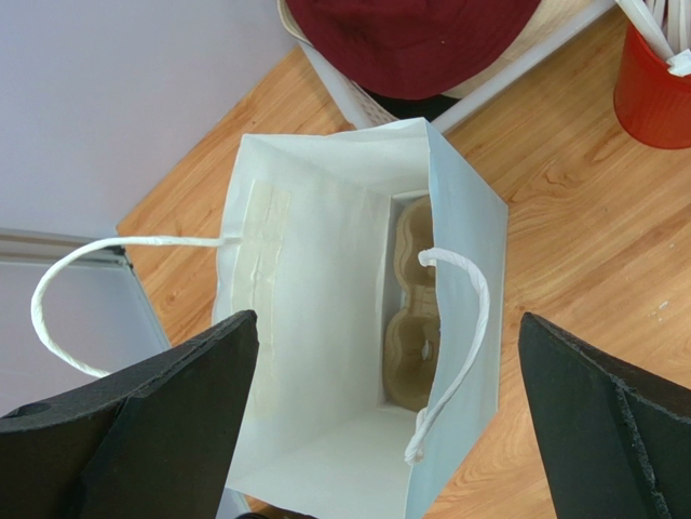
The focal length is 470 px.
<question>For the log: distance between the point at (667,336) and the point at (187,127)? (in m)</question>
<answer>approximately 0.600 meters</answer>
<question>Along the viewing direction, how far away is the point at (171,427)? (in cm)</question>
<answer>approximately 9.2 centimeters</answer>
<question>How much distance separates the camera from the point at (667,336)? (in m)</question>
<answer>approximately 0.392 meters</answer>
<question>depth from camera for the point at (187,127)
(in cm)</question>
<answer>approximately 62.9 centimeters</answer>
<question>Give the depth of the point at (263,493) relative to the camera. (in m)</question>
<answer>approximately 0.264 meters</answer>
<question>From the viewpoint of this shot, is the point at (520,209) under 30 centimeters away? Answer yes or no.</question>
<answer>no</answer>
